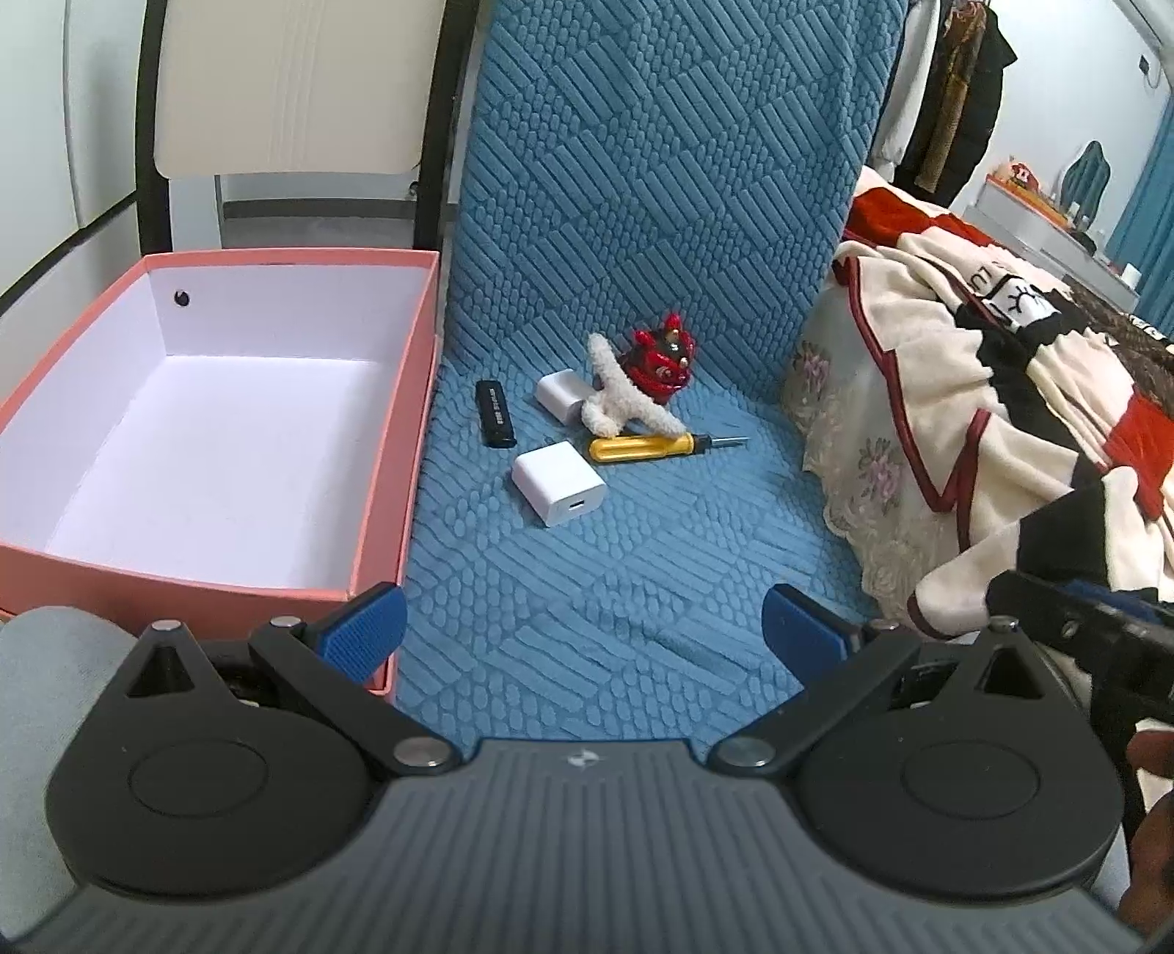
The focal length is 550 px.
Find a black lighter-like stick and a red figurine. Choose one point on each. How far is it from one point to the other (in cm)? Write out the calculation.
Black lighter-like stick: at (493, 413), depth ~ 46.6 cm
Red figurine: at (660, 362), depth ~ 46.8 cm
Gap in the image plane ~ 15.0 cm
Depth gap = 46.8 - 46.6 = 0.2 cm
Straight-line distance = sqrt(gap in the image plane**2 + depth gap**2) = sqrt(15.0**2 + 0.2**2) = 15.0 cm
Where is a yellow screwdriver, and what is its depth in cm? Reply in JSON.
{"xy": [646, 447], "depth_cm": 46.9}
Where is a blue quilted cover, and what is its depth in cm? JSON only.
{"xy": [587, 587], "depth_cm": 37.0}
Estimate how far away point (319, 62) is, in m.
0.325
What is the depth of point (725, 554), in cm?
41.7
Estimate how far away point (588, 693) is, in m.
0.314
